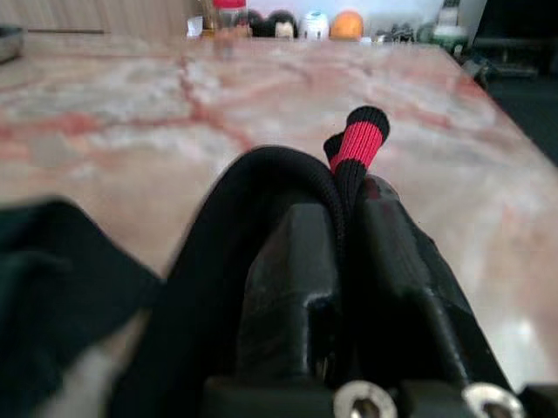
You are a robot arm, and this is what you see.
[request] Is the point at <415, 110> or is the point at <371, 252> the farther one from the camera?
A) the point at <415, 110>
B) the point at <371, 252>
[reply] A
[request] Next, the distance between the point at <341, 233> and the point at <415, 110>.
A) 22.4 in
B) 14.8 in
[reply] B
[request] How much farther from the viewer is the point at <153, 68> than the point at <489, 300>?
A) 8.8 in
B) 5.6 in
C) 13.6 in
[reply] C
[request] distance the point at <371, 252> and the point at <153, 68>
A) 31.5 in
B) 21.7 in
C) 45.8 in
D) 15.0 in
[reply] B
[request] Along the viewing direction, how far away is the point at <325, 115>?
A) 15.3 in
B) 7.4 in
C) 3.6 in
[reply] A
